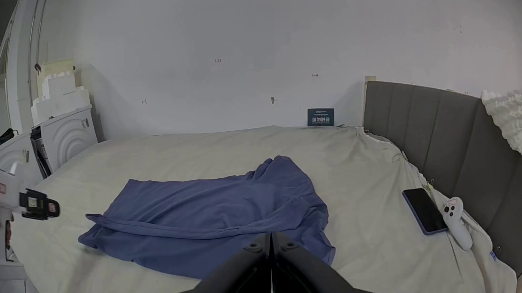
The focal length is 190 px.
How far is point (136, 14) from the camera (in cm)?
89.4
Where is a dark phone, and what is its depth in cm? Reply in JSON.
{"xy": [424, 209], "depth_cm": 36.7}
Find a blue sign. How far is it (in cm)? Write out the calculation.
Location: (317, 116)
Edge pixels: (307, 117), (334, 117)
Size in pixels = 334 - 307 = 27 px
Actual size: about 17.7 cm
Depth = focal length * actual size / size in pixels = 190 * 17.7 / 27 = 124.6 cm
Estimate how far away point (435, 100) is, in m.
0.431
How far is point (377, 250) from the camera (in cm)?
30.6
